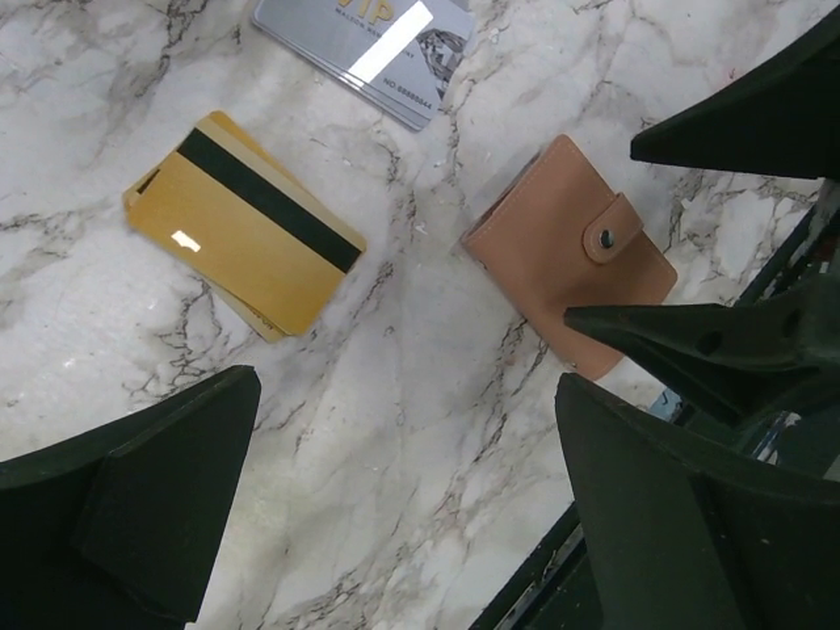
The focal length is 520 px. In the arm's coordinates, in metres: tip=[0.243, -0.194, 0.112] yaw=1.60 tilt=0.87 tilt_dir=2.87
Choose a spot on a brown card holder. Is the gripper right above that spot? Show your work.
Brown card holder: pixel (561, 242)
Spot straight below the gripper: (341, 350)
Error right in the picture ≈ 0.105 m
Error up in the picture ≈ 0.052 m
Picture right, in the arm's axes = (cos(yaw), sin(yaw)) = (cos(1.60), sin(1.60)) = (-0.029, 1.000)
Picture up, in the arm's axes = (-sin(yaw), cos(yaw)) = (-1.000, -0.029)
Move = error right × picture right + error up × picture up = 0.105 × (-0.029, 1.000) + 0.052 × (-1.000, -0.029) = (-0.055, 0.103) m
Goal = tip + move = (0.243, -0.194) + (-0.055, 0.103) = (0.188, -0.091) m
Distance to move = √((-0.055)² + 0.103²) = 0.117 m
Lined up (within 0.02 m)? 0.117 ≥ 0.02, so no
